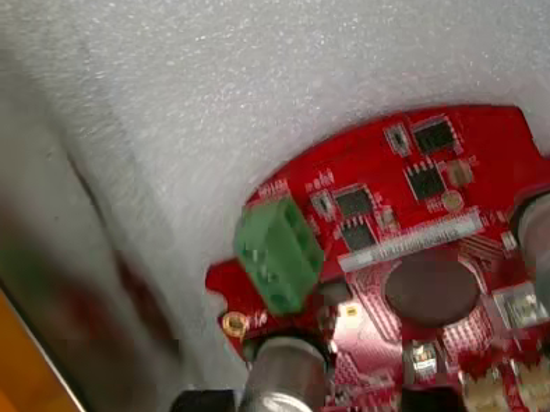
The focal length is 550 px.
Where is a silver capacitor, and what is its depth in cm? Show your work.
Position in the image: (285, 391)
Endpoints: (247, 382), (323, 403)
Apparent size = √((323 − 247)² + (403 − 382)²) = 79 px
Real size ≈ 1.5 cm
Depth = focal length × real size / apparent size = 550 × 1.5 / 79 = 10.4 cm
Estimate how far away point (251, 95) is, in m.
0.099
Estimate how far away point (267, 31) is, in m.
0.094
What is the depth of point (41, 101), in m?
0.097
